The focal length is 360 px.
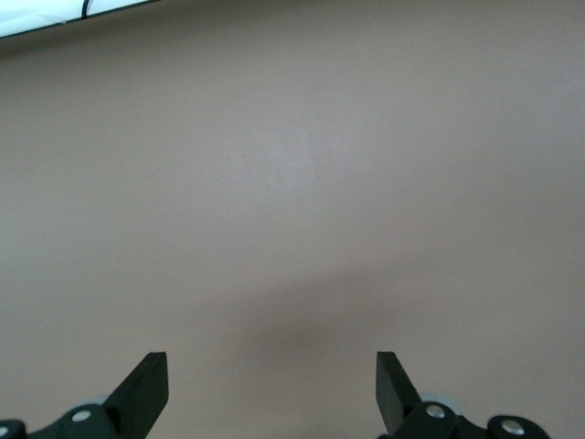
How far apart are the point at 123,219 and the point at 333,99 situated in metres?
0.385

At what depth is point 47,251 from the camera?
1.892 feet

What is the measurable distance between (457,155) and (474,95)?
97 mm

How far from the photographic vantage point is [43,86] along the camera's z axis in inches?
22.22

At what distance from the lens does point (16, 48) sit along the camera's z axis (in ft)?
1.850

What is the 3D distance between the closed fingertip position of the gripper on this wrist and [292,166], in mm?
423

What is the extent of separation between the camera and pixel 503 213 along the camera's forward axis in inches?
21.80

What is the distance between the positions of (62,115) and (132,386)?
1.941 feet

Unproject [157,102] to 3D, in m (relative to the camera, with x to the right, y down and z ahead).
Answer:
(-0.219, -0.192, 0.560)

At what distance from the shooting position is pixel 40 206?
1.880ft

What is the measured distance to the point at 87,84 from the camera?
562mm

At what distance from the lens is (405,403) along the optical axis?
0.113 metres

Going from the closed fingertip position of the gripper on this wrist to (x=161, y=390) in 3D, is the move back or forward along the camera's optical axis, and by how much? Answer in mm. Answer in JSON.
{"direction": "back", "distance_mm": 19}

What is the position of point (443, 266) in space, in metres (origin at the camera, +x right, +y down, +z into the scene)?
(0.235, 0.068, 0.560)

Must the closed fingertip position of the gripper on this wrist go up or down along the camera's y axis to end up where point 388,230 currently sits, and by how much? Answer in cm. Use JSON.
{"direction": "up", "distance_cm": 5.2}

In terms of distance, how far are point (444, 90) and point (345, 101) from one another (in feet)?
0.510

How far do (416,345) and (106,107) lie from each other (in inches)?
24.66

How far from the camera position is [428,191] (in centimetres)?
55.5

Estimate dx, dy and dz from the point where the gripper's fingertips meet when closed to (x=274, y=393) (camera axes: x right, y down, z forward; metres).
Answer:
(-0.023, 0.216, 0.413)

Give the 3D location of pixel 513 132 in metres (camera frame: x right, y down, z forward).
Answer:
(0.339, -0.142, 0.547)

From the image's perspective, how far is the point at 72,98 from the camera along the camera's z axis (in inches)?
22.19

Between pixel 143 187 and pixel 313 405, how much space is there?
1.468ft
